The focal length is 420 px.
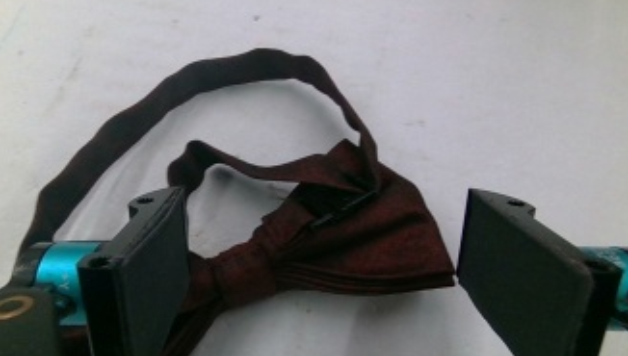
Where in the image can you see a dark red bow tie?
(338, 243)

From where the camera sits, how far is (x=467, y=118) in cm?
16.4

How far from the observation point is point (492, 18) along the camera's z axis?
0.613ft

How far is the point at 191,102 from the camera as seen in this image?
0.533 ft

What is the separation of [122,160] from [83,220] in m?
0.026

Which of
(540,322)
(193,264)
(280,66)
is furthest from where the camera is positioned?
(280,66)

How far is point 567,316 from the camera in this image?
71mm

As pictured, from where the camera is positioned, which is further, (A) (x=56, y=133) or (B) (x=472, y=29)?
(B) (x=472, y=29)

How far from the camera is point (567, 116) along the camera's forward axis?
0.166 metres

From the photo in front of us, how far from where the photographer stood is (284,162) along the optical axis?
0.502ft

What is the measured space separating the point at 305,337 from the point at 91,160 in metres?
0.097

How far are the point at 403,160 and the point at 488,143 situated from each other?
0.033 meters

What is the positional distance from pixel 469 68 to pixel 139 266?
15.3 centimetres

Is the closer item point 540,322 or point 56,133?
point 540,322

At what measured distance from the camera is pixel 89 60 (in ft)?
0.556

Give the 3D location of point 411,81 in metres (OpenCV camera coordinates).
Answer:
(0.038, -0.038, 0.171)

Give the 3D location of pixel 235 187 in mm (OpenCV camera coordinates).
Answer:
(-28, 3, 148)

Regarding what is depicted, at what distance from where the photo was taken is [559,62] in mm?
178
